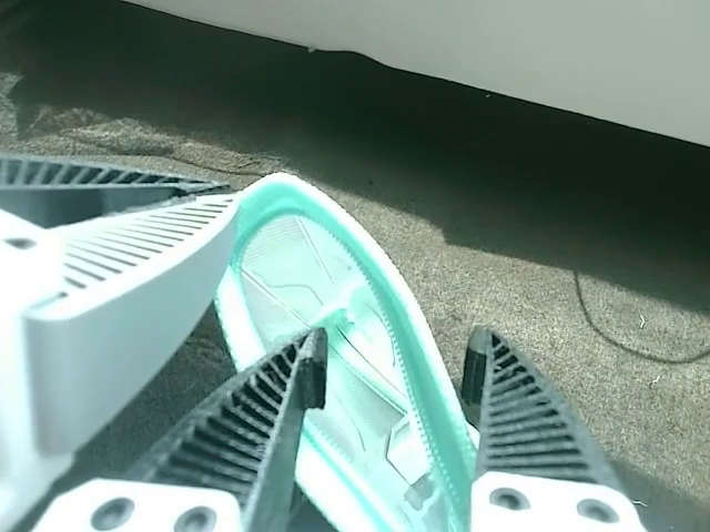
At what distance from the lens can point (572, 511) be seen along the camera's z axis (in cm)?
7.1

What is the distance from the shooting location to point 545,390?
0.333 feet

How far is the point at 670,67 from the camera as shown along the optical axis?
0.337m

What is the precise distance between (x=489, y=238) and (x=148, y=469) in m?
0.317

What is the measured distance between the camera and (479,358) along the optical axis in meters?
0.118

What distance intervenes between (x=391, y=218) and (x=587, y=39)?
0.184m

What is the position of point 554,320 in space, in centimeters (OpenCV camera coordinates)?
(13.4, 4.1, 33.1)

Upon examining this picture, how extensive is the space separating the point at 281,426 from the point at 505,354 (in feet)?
0.177

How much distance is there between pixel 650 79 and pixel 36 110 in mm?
548

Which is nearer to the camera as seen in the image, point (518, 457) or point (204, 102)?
point (518, 457)

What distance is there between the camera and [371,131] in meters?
0.434

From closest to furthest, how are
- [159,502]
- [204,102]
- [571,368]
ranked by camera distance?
[159,502], [571,368], [204,102]

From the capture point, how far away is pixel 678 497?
0.892 ft

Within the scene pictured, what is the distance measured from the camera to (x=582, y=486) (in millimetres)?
76

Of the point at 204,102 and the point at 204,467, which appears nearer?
the point at 204,467

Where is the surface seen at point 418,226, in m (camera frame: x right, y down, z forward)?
(0.053, -0.024, 0.381)

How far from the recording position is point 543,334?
328 mm

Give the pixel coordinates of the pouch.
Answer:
(323, 278)
